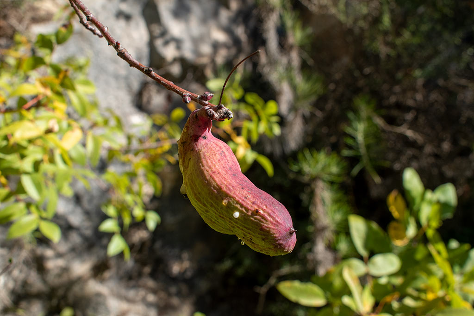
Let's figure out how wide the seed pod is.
0.020 metres
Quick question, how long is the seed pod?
0.054 metres
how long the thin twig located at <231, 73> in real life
0.022 metres
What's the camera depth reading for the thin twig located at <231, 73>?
0.149 metres
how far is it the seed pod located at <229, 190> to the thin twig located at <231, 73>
0.040 metres
